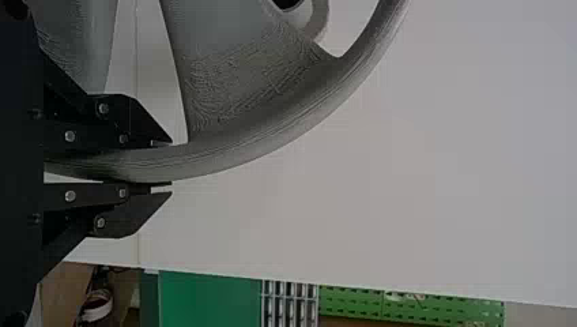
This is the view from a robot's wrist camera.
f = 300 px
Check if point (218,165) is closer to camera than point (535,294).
yes

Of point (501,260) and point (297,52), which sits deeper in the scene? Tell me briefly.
I'd go with point (501,260).

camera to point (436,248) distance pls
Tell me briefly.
Approximately 33.9 cm.

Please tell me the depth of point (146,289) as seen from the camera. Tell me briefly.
39.6 cm or so.

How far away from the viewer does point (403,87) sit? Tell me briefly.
Around 32.6 cm.

